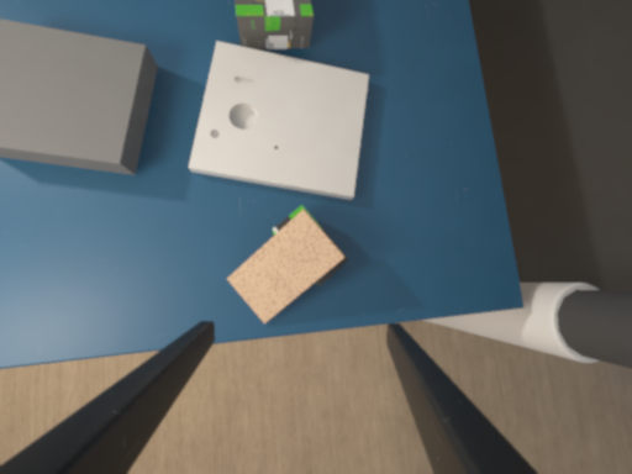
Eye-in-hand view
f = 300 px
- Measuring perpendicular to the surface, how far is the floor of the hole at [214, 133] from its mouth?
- 0.4cm
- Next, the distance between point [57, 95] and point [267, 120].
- 20.3cm
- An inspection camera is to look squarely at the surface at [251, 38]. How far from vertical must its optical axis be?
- 90°
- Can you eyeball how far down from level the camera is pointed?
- 79°
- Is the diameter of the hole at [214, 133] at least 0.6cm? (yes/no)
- yes
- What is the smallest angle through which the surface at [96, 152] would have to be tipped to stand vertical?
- 90°
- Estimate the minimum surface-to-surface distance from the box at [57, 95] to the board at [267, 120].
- 5.6cm
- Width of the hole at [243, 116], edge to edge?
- 3.1cm
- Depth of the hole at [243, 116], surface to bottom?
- 0.9cm
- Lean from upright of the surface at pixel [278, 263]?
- 66°
